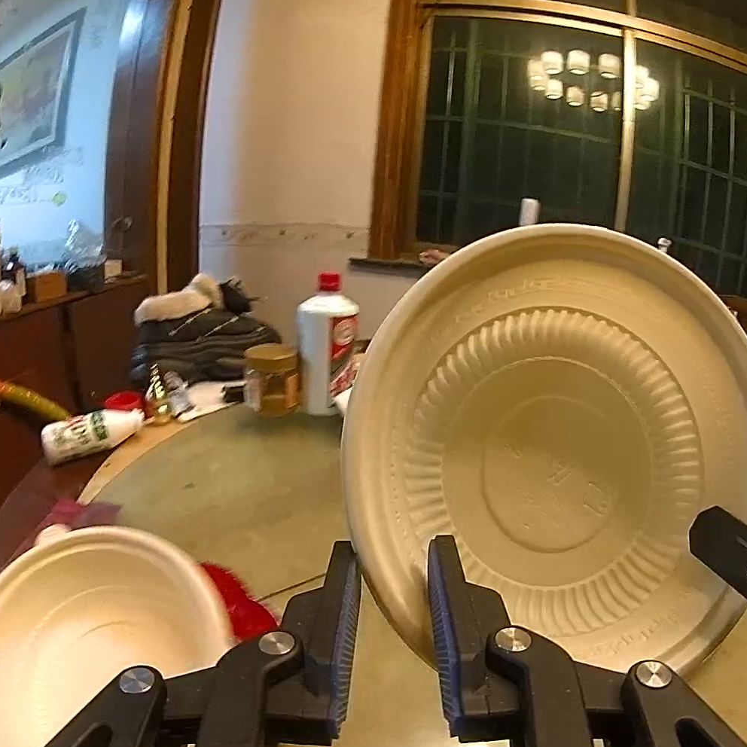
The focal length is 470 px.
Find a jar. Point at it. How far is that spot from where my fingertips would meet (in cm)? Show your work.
Where the fingertips would meet: pixel (390, 552), depth: about 13.1 cm
Jar: pixel (272, 379), depth: about 57.9 cm
Forward = object depth - fingertip depth = 57.9 - 13.1 = 44.8 cm
Right of the fingertips: about -15.2 cm
Down from the fingertips: about -10.1 cm
Total distance = sqrt(forward^2 + right^2 + down^2) = sqrt(44.8^2 + (-15.2)^2 + (-10.1)^2) = 48.4 cm
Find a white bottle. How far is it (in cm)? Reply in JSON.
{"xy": [328, 342], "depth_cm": 57.7}
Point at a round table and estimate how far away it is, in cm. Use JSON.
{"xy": [234, 481], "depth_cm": 49.2}
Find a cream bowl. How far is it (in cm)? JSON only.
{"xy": [91, 632], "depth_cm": 19.8}
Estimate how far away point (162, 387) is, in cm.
61.2
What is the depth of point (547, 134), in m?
1.555
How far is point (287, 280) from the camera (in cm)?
186.7
